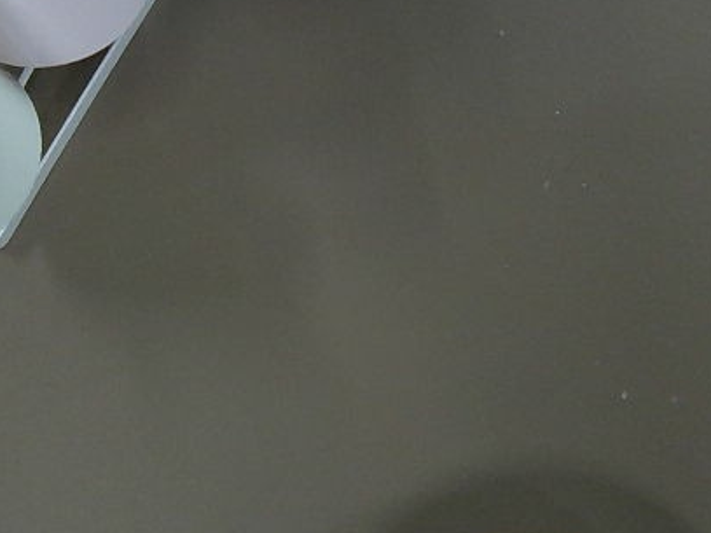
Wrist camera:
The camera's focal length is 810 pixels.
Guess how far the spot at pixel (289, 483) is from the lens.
369 mm

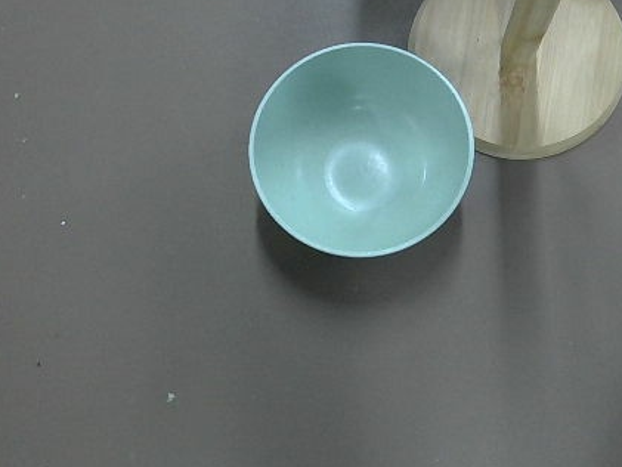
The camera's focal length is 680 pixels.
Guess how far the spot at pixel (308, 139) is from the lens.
447 mm

